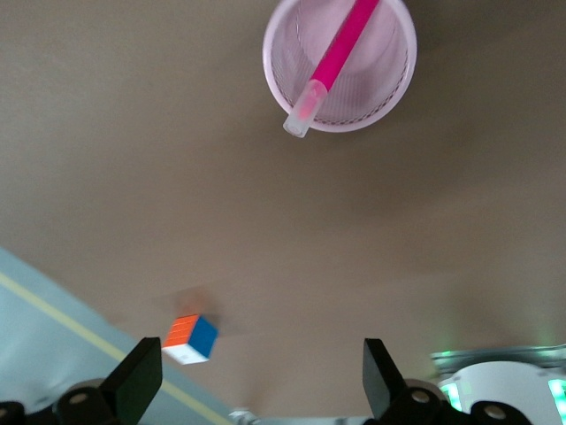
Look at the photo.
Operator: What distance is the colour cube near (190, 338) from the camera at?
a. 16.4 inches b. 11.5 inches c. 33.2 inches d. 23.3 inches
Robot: d
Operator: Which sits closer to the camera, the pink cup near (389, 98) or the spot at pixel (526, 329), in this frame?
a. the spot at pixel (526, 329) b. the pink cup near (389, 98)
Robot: b
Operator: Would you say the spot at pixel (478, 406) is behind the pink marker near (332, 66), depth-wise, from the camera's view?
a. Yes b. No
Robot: b
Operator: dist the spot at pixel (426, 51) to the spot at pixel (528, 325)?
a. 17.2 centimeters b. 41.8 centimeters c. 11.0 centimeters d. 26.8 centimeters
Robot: b
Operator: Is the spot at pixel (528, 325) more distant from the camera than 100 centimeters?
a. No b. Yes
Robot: a
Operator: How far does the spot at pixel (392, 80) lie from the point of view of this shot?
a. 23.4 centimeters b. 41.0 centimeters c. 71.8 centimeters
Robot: a
